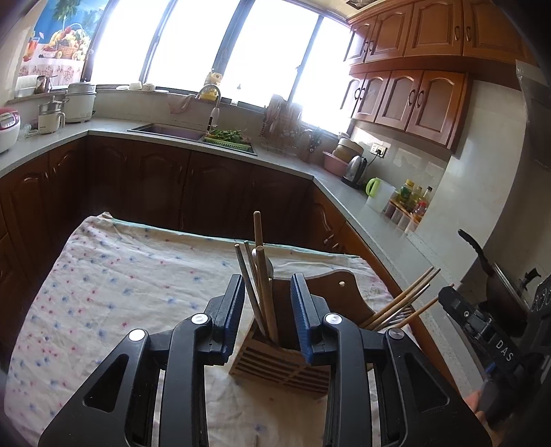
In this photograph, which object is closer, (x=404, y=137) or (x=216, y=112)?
(x=404, y=137)

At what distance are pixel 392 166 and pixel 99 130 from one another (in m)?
1.90

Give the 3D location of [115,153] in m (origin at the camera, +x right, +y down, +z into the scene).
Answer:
(-0.857, -0.417, 0.946)

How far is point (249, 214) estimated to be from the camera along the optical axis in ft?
4.22

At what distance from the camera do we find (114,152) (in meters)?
0.94

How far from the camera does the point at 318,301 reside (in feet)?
0.31

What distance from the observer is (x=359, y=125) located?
166.2cm

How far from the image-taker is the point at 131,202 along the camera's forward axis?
3.679 feet

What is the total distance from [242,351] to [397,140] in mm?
1574

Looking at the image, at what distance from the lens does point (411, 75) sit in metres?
0.74

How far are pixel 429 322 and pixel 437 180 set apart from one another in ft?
2.92

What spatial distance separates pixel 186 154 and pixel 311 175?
2.322 feet

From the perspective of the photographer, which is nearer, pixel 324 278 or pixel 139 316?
pixel 324 278

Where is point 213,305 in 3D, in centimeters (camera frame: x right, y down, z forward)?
(-2.4, 3.7, 9.1)

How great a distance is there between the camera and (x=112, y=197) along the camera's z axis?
108.0 centimetres

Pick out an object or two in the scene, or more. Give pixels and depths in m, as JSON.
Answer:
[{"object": "cloth-covered table", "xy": [114, 285], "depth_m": 0.280}]

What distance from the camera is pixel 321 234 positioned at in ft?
3.30

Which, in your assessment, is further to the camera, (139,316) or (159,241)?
(159,241)
